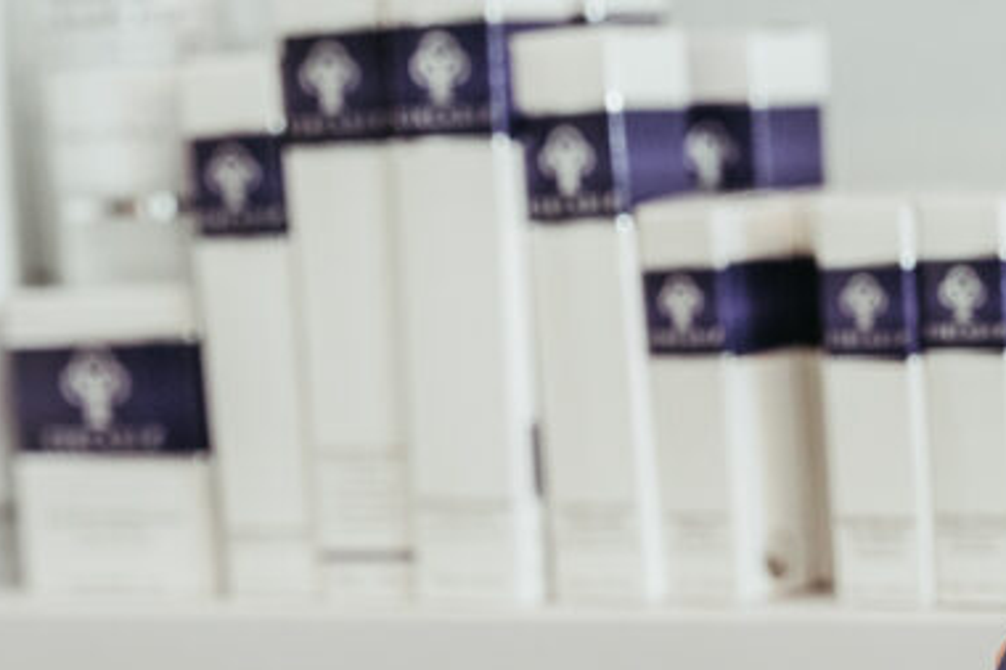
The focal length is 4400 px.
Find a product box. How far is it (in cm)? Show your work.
Location: (599, 292)
Opposite edges: (594, 30), (604, 599)
Size in the image = sqrt((604 - 594)^2 + (599 - 30)^2) = 569 px
Actual size ≈ 14.0 cm
Distance = focal length * actual size / size in the image = 4400 * 14.0 / 569 = 108.3 cm
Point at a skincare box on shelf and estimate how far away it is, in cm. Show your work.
Location: (252, 324)
Opposite edges: (228, 51), (274, 594)
Size in the image = sqrt((274 - 228)^2 + (594 - 51)^2) = 545 px
Actual size ≈ 14.0 cm
Distance = focal length * actual size / size in the image = 4400 * 14.0 / 545 = 113.0 cm
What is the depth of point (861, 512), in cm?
106.1
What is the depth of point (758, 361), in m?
1.078
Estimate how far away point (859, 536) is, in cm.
106.3
